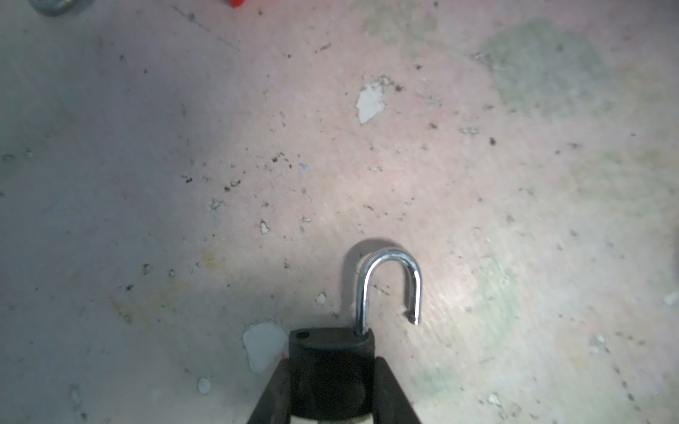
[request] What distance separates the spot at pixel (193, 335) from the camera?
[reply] 10.2 cm
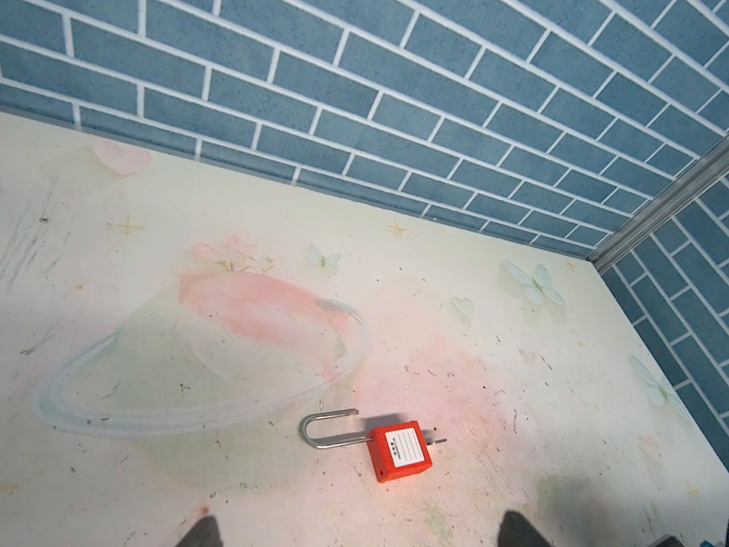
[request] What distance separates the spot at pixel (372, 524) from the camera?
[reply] 28.8 cm
